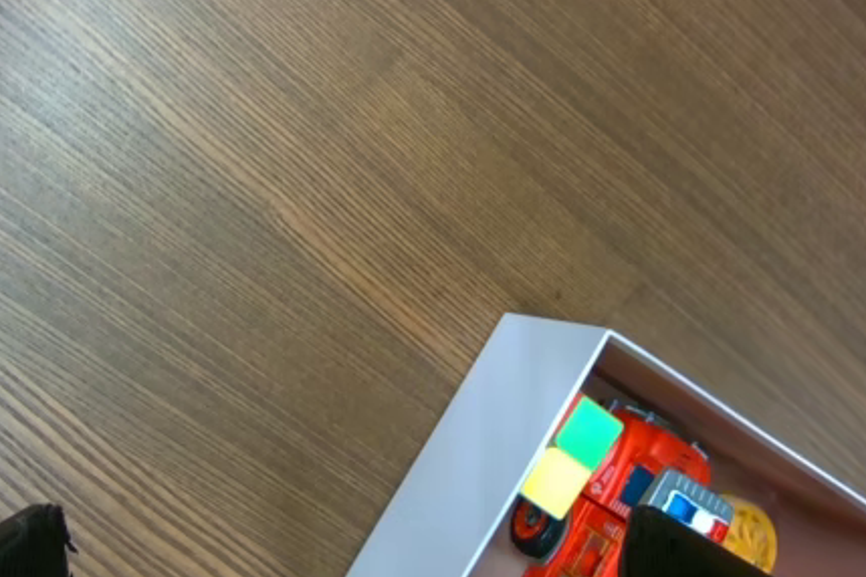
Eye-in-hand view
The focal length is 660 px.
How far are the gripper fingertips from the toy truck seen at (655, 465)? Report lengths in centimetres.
24.3
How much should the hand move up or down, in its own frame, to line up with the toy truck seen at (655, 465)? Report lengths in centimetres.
down: 12.0
